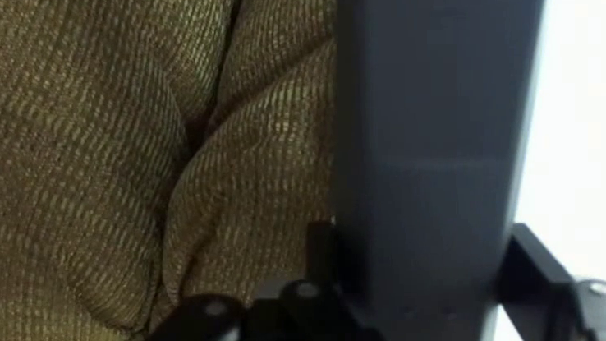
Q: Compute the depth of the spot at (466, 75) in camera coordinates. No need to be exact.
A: 13 cm
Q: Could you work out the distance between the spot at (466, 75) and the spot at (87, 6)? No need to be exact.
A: 17 cm
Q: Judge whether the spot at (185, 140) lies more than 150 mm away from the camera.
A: yes
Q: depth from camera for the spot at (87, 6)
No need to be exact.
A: 24 cm
